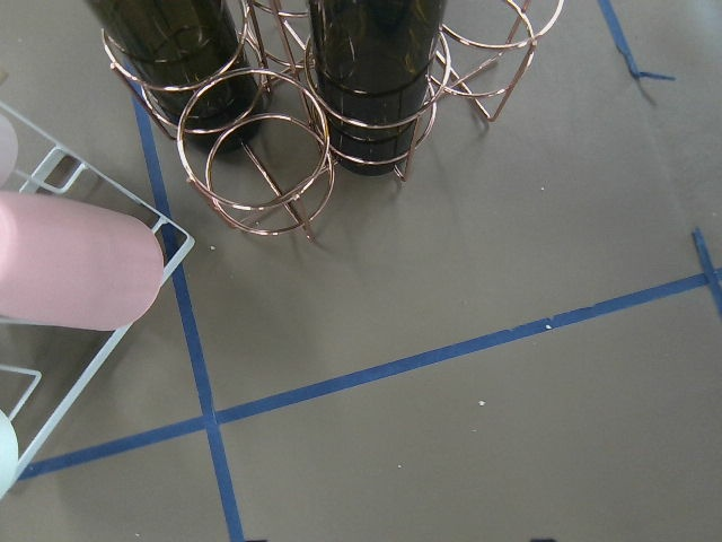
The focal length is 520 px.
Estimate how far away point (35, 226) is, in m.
0.251
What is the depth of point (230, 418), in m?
0.384
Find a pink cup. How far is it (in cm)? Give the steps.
Position in the image: (81, 264)
Edge pixels: (71, 327), (84, 203)
Span in pixels = √((84 − 71)² + (327 − 203)²) = 125 px
True span ≈ 6.9 cm
Depth = focal length × true span / span in pixels = 520 × 6.9 / 125 = 28.7 cm
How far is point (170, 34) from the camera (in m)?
0.280
